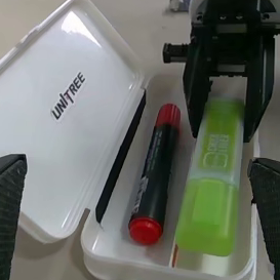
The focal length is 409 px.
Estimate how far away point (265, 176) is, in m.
0.097
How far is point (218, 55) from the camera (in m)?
0.266
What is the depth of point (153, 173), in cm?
24.6
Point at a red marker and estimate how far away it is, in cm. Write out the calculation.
Pixel: (152, 172)
Edge pixels: (143, 170), (169, 177)
Span in the image = sqrt((169 - 143)^2 + (177 - 170)^2) = 27 px
Real span ≈ 1.6 cm
Distance = focal length * real span / span in the image = 409 * 1.6 / 27 = 24.2 cm
